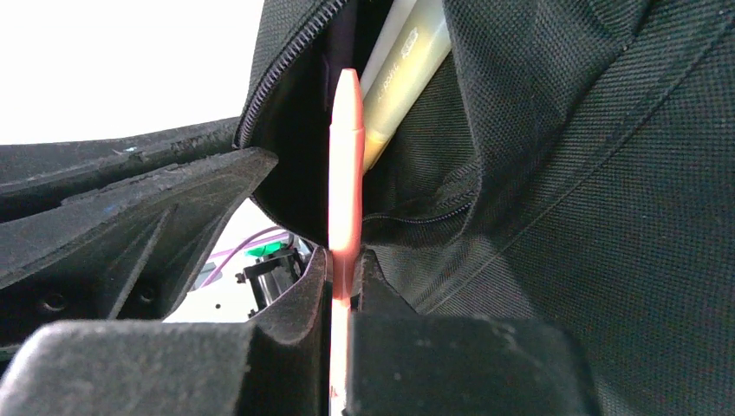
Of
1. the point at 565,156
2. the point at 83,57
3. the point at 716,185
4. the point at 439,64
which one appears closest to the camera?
the point at 716,185

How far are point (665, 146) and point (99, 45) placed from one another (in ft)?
1.977

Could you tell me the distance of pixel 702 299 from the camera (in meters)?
0.087

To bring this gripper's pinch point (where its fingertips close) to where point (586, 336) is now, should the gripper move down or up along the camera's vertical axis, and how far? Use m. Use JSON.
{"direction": "down", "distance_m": 0.022}

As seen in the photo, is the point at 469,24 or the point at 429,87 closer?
the point at 469,24

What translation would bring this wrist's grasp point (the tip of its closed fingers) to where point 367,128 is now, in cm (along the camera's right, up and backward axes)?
(0.7, 5.9, -3.9)

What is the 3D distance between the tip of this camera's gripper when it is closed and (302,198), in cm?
5.2

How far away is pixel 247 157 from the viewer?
0.395 feet

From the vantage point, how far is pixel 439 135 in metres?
0.160

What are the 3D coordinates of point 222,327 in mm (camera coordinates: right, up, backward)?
(-13, -10, -33)

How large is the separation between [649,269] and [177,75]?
0.610 metres

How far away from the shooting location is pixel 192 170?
11.5 cm

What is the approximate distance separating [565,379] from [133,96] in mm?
647

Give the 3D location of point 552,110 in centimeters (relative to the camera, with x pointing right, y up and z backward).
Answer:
(5.0, 2.8, -10.2)

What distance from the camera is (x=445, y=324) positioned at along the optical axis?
0.033 m

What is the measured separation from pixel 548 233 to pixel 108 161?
13.7cm

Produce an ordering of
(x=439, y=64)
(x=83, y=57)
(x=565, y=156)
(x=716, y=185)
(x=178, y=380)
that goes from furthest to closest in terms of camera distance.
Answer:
(x=83, y=57)
(x=439, y=64)
(x=565, y=156)
(x=716, y=185)
(x=178, y=380)

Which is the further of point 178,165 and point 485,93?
point 178,165

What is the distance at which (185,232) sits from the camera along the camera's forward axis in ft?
0.436

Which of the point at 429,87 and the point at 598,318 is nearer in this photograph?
the point at 598,318

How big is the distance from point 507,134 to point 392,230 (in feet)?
0.221

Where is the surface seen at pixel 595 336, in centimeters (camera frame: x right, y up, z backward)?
(7.0, -3.8, -11.4)

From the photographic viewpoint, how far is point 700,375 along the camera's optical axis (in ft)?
0.297

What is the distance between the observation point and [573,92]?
9.9 centimetres

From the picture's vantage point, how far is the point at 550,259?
0.401 ft

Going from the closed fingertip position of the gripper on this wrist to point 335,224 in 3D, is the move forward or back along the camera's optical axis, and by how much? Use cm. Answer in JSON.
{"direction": "back", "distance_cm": 2.3}

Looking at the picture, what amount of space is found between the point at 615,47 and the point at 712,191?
39mm
